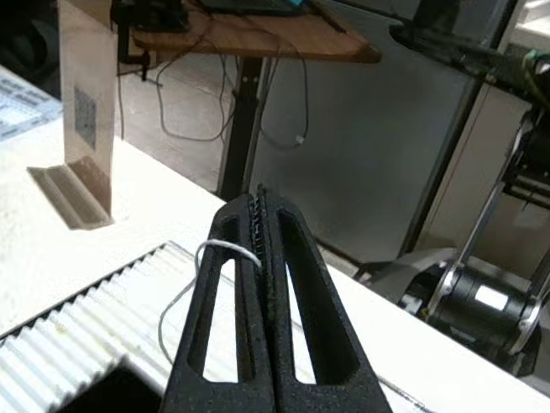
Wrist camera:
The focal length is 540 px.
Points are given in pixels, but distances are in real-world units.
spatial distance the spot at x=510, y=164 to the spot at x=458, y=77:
35.2 cm
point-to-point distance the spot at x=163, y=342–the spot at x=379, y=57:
103.0 cm
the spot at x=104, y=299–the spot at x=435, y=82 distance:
126.8 cm
